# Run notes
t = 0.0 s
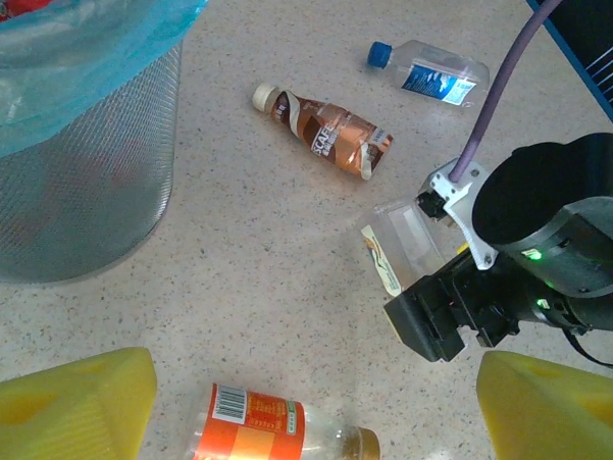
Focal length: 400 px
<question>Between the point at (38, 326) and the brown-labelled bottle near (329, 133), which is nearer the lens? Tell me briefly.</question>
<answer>The point at (38, 326) is nearer.</answer>
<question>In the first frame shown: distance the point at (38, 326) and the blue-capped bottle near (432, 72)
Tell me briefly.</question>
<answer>About 51.1 cm.</answer>
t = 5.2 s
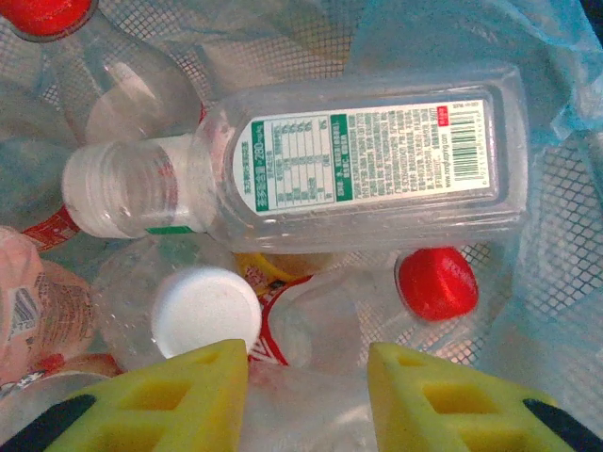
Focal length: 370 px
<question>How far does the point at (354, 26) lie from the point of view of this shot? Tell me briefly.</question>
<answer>I'd say 16.2 cm.</answer>
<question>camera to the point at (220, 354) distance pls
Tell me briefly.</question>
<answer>That's 8.0 cm.</answer>
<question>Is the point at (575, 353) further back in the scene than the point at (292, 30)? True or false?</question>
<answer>False</answer>
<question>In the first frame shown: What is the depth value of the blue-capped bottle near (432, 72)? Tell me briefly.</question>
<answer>Close to 50.8 cm.</answer>
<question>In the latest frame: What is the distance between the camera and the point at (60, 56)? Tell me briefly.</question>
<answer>13.6 cm from the camera.</answer>
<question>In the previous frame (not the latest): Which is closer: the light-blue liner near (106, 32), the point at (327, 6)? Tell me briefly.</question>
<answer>The light-blue liner near (106, 32) is in front.</answer>
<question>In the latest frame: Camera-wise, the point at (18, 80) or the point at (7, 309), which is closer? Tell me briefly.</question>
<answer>The point at (7, 309), I think.</answer>
